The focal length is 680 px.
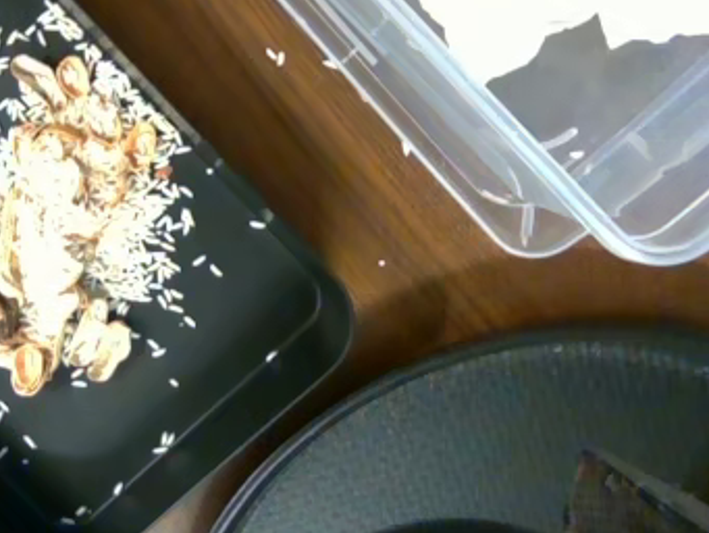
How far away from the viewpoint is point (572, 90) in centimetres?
28.7

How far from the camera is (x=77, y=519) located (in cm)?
29.5

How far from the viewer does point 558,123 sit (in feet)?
0.95

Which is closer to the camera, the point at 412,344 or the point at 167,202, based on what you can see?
the point at 167,202

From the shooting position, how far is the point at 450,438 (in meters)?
0.31

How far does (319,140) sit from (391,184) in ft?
0.12

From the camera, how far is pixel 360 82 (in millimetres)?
280

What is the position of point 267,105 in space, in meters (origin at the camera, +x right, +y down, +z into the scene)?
(-0.037, -0.068, 0.281)

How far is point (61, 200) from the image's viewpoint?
25.6 cm

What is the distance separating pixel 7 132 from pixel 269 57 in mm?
115

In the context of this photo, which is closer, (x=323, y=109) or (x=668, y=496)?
(x=668, y=496)

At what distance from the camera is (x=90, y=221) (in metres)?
0.26

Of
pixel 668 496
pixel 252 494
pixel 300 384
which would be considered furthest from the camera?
pixel 252 494

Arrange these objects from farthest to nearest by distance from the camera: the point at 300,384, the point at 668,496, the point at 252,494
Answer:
the point at 252,494 → the point at 300,384 → the point at 668,496

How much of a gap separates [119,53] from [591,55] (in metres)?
0.19

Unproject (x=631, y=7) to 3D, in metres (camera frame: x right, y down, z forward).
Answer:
(0.096, -0.092, 0.253)

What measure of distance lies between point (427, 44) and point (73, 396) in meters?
0.21

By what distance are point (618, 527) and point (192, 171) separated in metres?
0.23

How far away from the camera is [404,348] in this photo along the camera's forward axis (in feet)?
1.00

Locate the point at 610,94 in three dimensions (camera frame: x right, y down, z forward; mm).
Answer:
(101, -70, 289)

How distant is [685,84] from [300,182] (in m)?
0.16

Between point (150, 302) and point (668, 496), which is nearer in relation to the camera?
point (668, 496)

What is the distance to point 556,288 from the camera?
30.8cm
